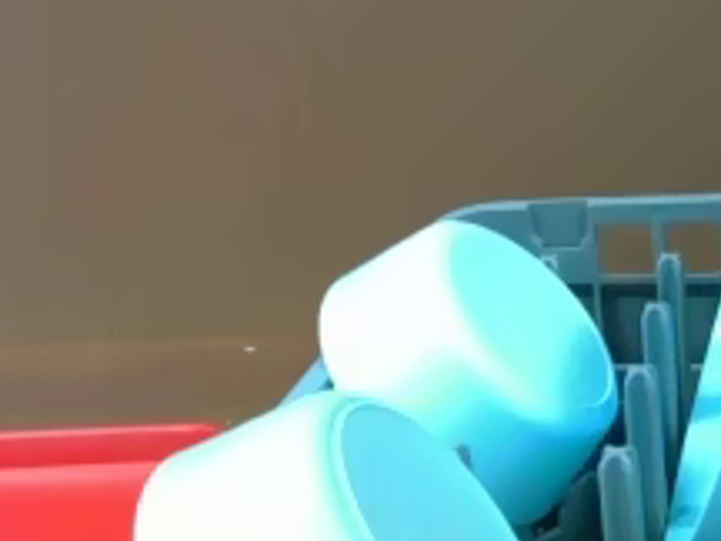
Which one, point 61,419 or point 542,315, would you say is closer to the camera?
point 542,315

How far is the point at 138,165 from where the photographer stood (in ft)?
2.20

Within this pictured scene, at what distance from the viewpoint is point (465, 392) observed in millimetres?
354

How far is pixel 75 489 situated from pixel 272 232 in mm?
197

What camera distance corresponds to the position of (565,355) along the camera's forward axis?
0.39 m

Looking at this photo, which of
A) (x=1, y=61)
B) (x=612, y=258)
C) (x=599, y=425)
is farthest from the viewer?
(x=1, y=61)

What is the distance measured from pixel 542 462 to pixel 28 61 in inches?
16.85

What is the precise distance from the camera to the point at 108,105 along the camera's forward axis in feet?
2.17

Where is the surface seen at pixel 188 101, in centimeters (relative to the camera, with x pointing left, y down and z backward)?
(9.2, -9.3, -64.6)

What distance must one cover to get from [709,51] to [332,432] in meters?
0.37

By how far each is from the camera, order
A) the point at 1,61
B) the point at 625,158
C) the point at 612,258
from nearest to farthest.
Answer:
the point at 612,258
the point at 625,158
the point at 1,61

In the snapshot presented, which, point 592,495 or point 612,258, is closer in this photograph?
point 592,495

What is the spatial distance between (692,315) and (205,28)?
31.1cm

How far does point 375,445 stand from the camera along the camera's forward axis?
0.28 meters

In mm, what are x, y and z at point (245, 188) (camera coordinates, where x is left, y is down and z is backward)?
(63, -46, -656)

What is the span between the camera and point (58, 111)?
67.3cm

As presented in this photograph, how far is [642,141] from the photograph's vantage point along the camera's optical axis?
22.76 inches

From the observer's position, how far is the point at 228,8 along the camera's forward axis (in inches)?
24.40

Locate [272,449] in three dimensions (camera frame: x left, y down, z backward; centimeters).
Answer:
(2.0, 4.3, -26.7)

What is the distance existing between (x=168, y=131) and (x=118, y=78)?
3.9 centimetres

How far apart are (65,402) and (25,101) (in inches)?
6.92

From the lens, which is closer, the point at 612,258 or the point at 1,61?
the point at 612,258

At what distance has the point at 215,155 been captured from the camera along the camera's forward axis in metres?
0.65
